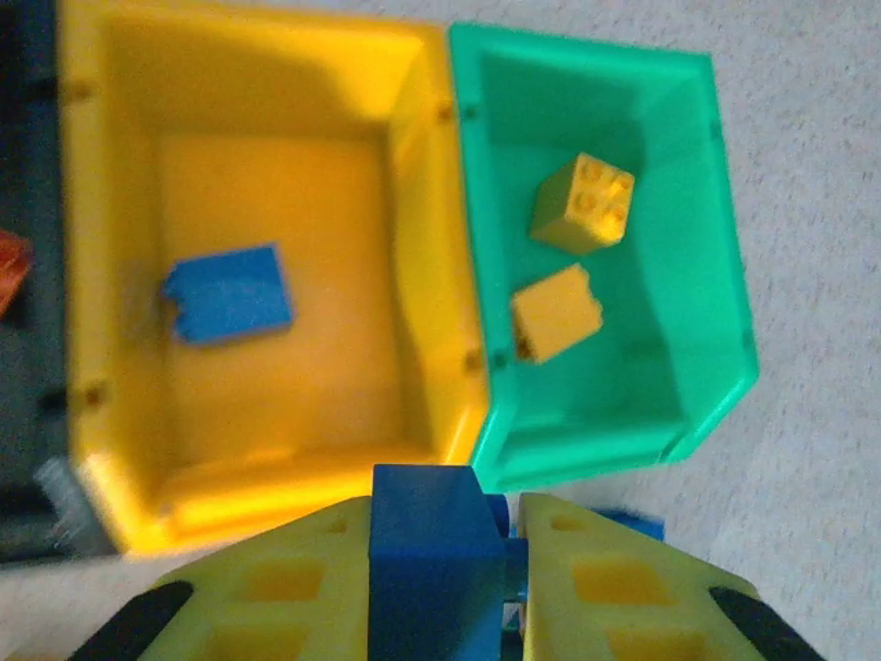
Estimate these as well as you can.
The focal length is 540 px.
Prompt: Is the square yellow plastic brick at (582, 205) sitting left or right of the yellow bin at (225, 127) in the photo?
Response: Right

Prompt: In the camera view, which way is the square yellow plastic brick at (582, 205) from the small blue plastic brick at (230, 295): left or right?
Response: Right

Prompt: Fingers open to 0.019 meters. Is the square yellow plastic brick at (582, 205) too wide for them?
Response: Yep

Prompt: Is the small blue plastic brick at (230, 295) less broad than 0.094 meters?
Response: Yep

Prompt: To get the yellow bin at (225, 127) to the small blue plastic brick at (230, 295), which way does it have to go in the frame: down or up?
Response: Down

